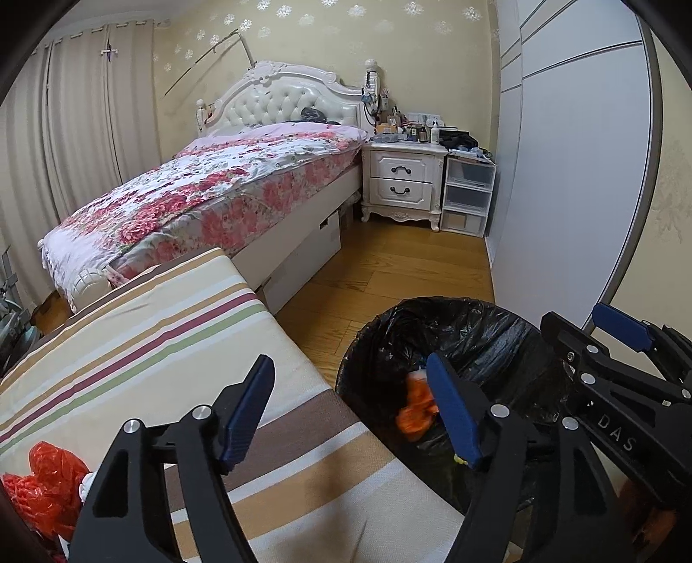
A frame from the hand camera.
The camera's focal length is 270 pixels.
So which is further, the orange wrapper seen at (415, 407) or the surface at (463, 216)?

The surface at (463, 216).

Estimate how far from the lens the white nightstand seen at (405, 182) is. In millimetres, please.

1571 mm.

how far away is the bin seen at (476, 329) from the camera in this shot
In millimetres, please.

318 mm.

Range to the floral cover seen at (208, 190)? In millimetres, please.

637 mm.

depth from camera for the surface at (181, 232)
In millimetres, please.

541 mm.

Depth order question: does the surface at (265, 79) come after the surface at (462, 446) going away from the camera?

Yes.

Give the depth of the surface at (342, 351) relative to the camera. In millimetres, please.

996 mm.

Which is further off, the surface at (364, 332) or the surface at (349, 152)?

The surface at (349, 152).

